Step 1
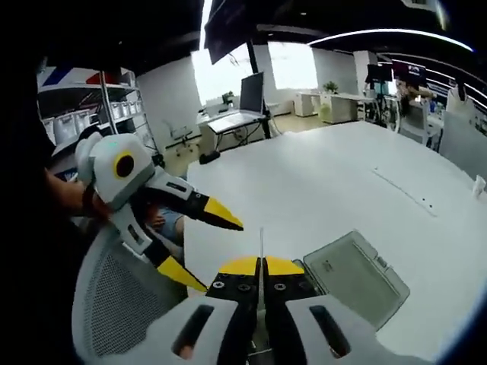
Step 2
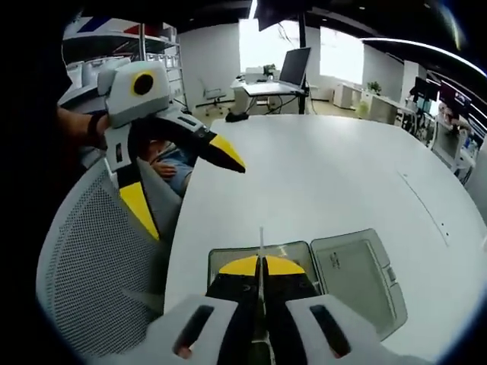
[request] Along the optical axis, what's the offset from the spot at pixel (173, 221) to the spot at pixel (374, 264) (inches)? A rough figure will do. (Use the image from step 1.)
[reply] -19
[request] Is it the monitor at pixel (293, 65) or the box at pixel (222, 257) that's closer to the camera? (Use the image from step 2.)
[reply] box
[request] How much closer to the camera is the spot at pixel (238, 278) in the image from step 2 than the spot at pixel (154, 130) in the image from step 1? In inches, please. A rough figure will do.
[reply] 140
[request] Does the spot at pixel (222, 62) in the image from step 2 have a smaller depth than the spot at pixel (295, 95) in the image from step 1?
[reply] yes
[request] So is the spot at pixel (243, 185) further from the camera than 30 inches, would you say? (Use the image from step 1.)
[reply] no
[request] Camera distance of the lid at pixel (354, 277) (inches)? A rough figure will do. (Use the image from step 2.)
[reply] 6
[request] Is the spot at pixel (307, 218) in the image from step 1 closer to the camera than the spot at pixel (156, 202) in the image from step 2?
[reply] no
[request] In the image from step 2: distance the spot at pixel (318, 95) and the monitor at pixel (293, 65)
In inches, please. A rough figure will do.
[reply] 165
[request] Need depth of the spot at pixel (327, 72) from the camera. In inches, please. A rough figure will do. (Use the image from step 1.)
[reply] 161
